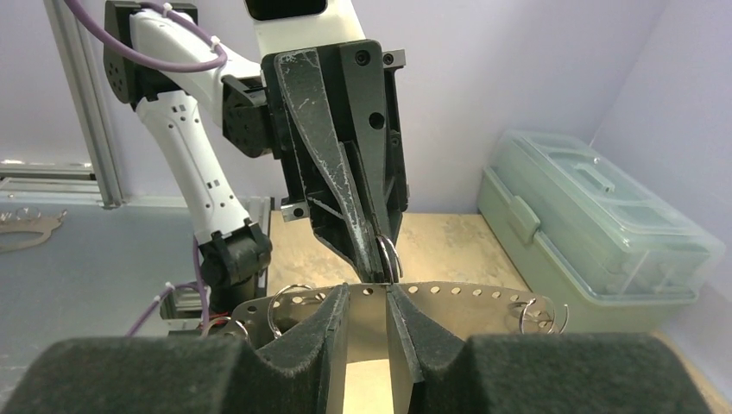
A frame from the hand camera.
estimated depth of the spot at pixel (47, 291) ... 54.6 cm
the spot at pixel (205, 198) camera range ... 48.1 cm
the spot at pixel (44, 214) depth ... 67.3 cm
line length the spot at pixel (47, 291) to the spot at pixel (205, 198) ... 30.4 cm
